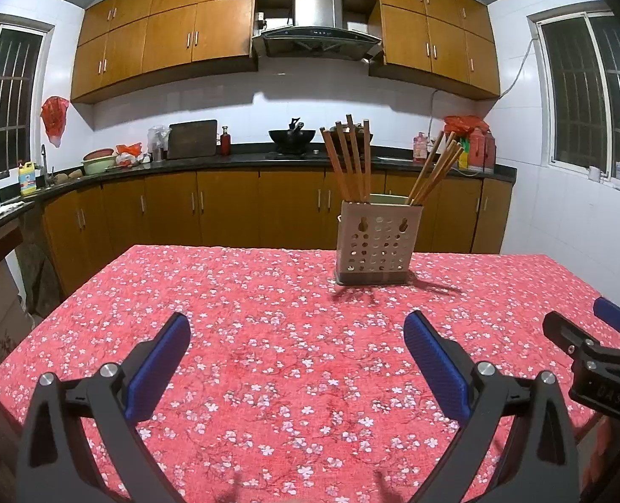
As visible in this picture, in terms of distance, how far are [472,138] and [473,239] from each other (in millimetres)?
811

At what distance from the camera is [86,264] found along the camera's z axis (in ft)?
3.916

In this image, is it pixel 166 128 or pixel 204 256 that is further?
pixel 166 128

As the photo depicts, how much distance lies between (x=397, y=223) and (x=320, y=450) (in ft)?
1.092

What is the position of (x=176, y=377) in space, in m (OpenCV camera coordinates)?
(-0.141, 0.137, 0.230)

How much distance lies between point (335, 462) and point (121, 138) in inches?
100.90

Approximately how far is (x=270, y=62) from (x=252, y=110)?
16.88 inches

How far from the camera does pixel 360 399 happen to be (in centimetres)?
22.5

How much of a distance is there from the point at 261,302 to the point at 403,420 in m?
0.259

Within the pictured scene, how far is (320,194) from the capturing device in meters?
1.500

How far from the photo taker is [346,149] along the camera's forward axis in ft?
1.057

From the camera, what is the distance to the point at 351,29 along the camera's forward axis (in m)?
1.536

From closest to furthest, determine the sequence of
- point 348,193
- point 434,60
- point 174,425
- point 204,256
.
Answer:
point 174,425
point 348,193
point 204,256
point 434,60

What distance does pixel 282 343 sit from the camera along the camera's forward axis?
30.0 cm

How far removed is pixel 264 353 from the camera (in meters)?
0.283

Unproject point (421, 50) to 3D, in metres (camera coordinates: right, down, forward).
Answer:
(0.833, -1.433, 1.330)

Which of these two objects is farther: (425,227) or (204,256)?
(425,227)

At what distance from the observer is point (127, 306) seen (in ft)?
1.069

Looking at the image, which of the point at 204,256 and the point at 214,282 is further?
the point at 204,256

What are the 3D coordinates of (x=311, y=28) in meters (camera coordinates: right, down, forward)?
(0.028, -1.382, 1.173)

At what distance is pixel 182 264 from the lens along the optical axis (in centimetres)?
47.2

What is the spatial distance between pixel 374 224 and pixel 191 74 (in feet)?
6.515

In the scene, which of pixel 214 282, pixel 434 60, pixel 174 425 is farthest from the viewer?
pixel 434 60
